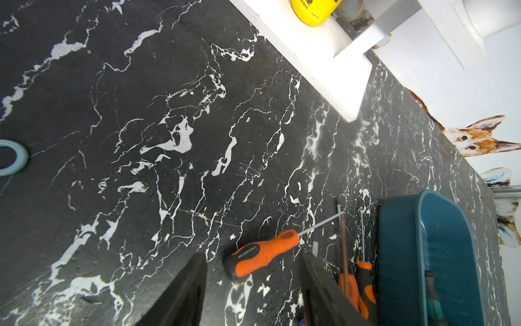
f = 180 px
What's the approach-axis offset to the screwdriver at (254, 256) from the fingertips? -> approximately 6.7 cm
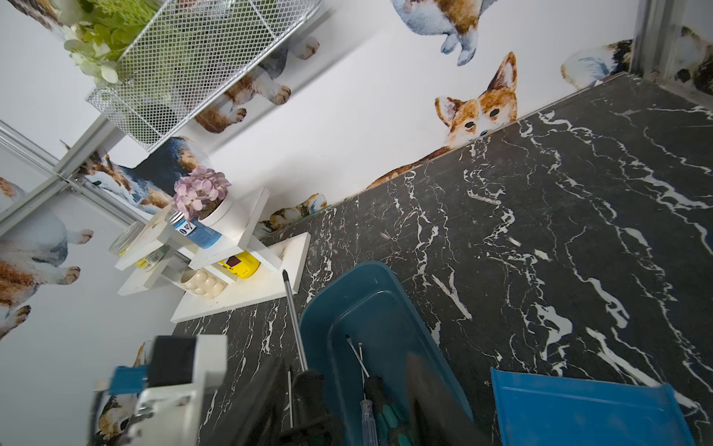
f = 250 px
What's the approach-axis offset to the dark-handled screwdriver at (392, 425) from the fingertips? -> approximately 9.6 cm
